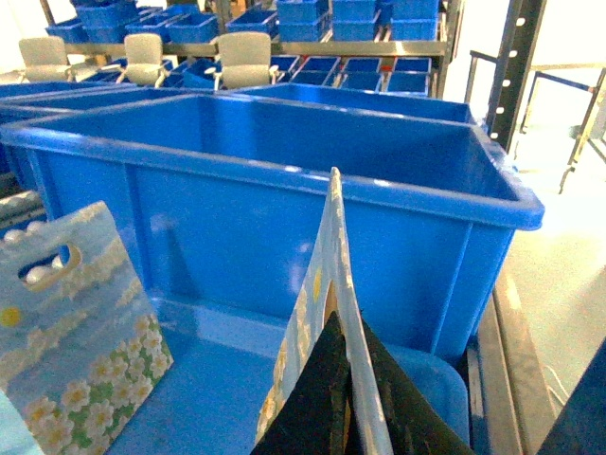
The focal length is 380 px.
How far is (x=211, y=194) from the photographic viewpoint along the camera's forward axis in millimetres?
322

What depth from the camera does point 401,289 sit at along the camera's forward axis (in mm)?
314

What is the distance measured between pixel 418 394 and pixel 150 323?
29.4 centimetres

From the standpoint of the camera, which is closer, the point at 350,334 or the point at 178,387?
the point at 350,334

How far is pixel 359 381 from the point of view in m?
0.077

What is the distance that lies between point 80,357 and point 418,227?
252mm

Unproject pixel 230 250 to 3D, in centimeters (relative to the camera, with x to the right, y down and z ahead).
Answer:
(-7.3, 1.4, 34.5)

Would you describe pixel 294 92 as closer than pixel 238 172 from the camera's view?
No

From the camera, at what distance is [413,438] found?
0.061 meters

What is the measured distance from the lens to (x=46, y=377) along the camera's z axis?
22.7cm

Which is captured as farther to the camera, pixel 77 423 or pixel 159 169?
pixel 159 169

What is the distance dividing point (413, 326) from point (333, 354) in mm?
269

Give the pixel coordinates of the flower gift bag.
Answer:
(327,285)

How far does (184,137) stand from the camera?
0.639m

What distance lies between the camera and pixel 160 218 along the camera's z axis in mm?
351

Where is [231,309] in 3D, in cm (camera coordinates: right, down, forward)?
(-7.7, 7.2, 37.2)

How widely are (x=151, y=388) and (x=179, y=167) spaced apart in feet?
0.597

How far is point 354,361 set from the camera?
0.079 m
